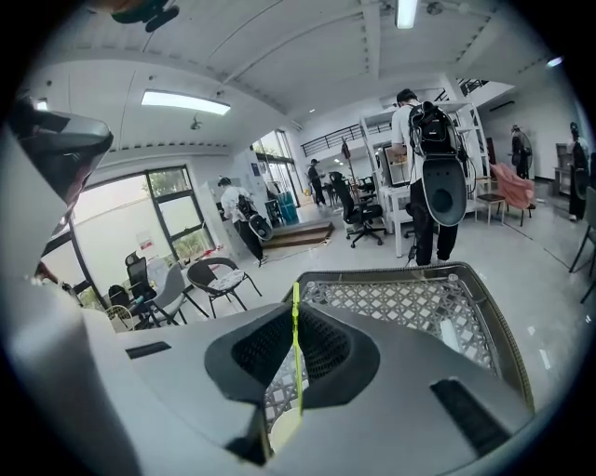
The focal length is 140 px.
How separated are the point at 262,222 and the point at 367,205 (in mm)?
1782

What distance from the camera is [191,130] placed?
6.302 ft

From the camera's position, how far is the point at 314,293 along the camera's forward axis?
48.8 cm

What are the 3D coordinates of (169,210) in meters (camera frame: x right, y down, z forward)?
(-2.721, -0.534, 2.336)

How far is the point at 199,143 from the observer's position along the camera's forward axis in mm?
2491

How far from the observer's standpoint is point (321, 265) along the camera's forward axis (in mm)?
1868

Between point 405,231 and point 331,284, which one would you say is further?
point 405,231

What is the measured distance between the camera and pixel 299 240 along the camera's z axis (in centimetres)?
280.3

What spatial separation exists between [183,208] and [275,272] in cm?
255.8

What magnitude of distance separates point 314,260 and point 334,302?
1.640m

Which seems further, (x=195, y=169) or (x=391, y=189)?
(x=195, y=169)

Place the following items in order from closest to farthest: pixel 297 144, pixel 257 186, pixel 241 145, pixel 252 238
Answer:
pixel 252 238
pixel 241 145
pixel 257 186
pixel 297 144

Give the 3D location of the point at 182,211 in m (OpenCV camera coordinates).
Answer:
(-2.583, -0.539, 2.571)

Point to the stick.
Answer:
[297, 354]

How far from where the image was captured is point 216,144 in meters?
2.889

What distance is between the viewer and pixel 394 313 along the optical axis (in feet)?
0.980

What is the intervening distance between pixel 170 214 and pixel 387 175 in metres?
3.906

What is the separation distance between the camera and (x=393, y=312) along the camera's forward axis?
0.302m
